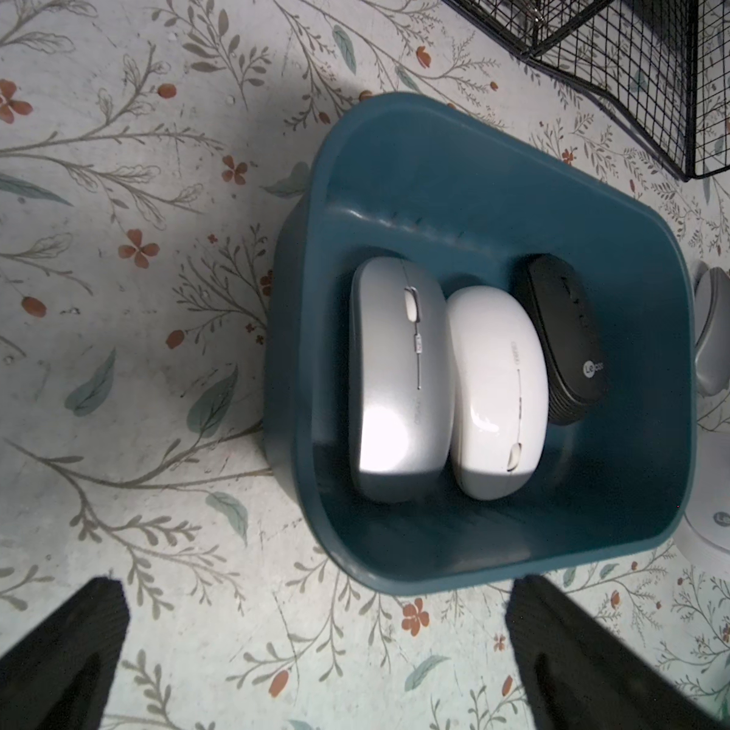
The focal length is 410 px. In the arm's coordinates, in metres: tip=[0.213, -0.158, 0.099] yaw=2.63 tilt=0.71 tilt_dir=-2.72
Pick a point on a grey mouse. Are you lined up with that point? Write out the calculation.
Grey mouse: at (399, 325)
Going straight down, the gripper lands at: (215, 509)
Gap right in the image ≈ 0.075 m
Gap up in the image ≈ 0.074 m
Image right, in the arm's axes = (cos(yaw), sin(yaw)) = (cos(2.63), sin(2.63)) = (-0.872, 0.490)
Image up, in the arm's axes = (-sin(yaw), cos(yaw)) = (-0.490, -0.872)
Move = gap right × image right + gap up × image up = 0.075 × (-0.872, 0.490) + 0.074 × (-0.490, -0.872) = (-0.102, -0.028) m
New position = tip + move = (0.213, -0.158) + (-0.102, -0.028) = (0.111, -0.186) m
Length of the move = √((-0.102)² + (-0.028)²) = 0.106 m
Lined up (within 0.02 m)? 0.106 ≥ 0.02, so no
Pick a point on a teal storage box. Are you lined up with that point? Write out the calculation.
Teal storage box: at (427, 188)
Going straight down, the gripper lands at: (215, 509)
Gap right in the image ≈ 0.090 m
Gap up in the image ≈ 0.136 m
Image right, in the arm's axes = (cos(yaw), sin(yaw)) = (cos(2.63), sin(2.63)) = (-0.872, 0.490)
Image up, in the arm's axes = (-sin(yaw), cos(yaw)) = (-0.490, -0.872)
Move = gap right × image right + gap up × image up = 0.090 × (-0.872, 0.490) + 0.136 × (-0.490, -0.872) = (-0.145, -0.074) m
New position = tip + move = (0.213, -0.158) + (-0.145, -0.074) = (0.068, -0.232) m
Length of the move = √((-0.145)² + (-0.074)²) = 0.163 m
Lined up (within 0.02 m)? 0.163 ≥ 0.02, so no
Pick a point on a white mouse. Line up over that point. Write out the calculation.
White mouse: at (500, 371)
Going straight down, the gripper lands at: (215, 509)
Gap right in the image ≈ 0.133 m
Gap up in the image ≈ 0.057 m
Image right, in the arm's axes = (cos(yaw), sin(yaw)) = (cos(2.63), sin(2.63)) = (-0.872, 0.490)
Image up, in the arm's axes = (-sin(yaw), cos(yaw)) = (-0.490, -0.872)
Move = gap right × image right + gap up × image up = 0.133 × (-0.872, 0.490) + 0.057 × (-0.490, -0.872) = (-0.144, 0.015) m
New position = tip + move = (0.213, -0.158) + (-0.144, 0.015) = (0.069, -0.143) m
Length of the move = √((-0.144)² + 0.015²) = 0.145 m
Lined up already (within 0.02 m)? 0.145 ≥ 0.02, so no
